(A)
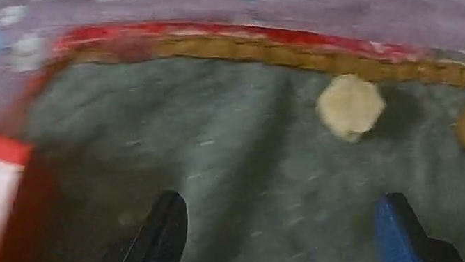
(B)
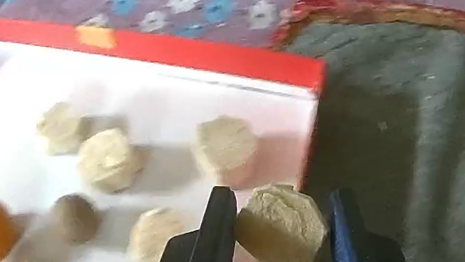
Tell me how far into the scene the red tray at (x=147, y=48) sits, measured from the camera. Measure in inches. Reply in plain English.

9.0 inches from the camera.

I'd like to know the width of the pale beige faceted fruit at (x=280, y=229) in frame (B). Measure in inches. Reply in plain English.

The pale beige faceted fruit at (x=280, y=229) in frame (B): about 1.0 inches.

